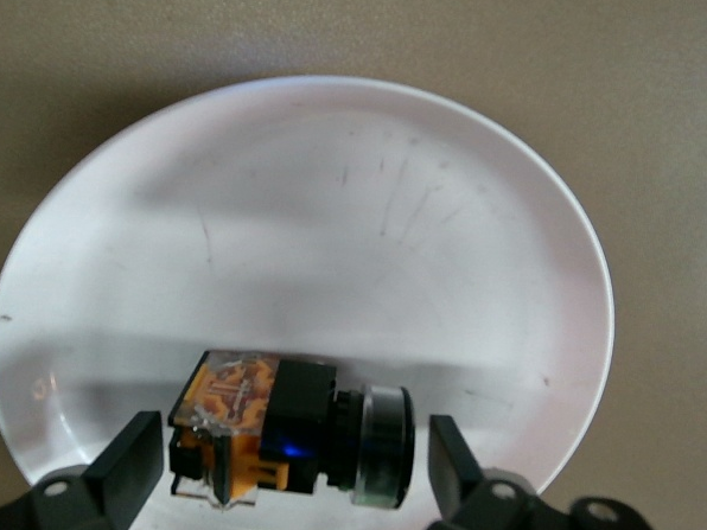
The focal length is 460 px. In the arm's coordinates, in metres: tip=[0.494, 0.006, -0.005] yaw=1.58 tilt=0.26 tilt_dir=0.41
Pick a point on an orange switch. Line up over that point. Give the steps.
Orange switch: at (269, 428)
Spot straight below the gripper: (299, 424)
Gap right in the picture ≈ -0.009 m
Gap up in the picture ≈ 0.028 m
Picture right, in the arm's axes = (cos(yaw), sin(yaw)) = (cos(1.58), sin(1.58)) = (-0.009, 1.000)
Picture up, in the arm's axes = (-sin(yaw), cos(yaw)) = (-1.000, -0.009)
Move = gap right × picture right + gap up × picture up = -0.009 × (-0.009, 1.000) + 0.028 × (-1.000, -0.009) = (-0.028, -0.009) m
Target = tip + move = (0.494, 0.006) + (-0.028, -0.009) = (0.466, -0.003) m
Distance to move = √((-0.028)² + (-0.009)²) = 0.029 m
Lined up before the move (within 0.02 m)? 0.029 ≥ 0.02, so no
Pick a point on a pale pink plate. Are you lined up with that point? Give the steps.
Pale pink plate: at (305, 210)
Spot straight below the gripper: (299, 424)
Gap right in the picture ≈ 0.005 m
Gap up in the picture ≈ 0.080 m
Picture right, in the arm's axes = (cos(yaw), sin(yaw)) = (cos(1.58), sin(1.58)) = (-0.009, 1.000)
Picture up, in the arm's axes = (-sin(yaw), cos(yaw)) = (-1.000, -0.009)
Move = gap right × picture right + gap up × picture up = 0.005 × (-0.009, 1.000) + 0.080 × (-1.000, -0.009) = (-0.080, 0.004) m
Target = tip + move = (0.494, 0.006) + (-0.080, 0.004) = (0.414, 0.010) m
Distance to move = √((-0.080)² + 0.004²) = 0.080 m
Lined up (within 0.02 m)? 0.080 ≥ 0.02, so no
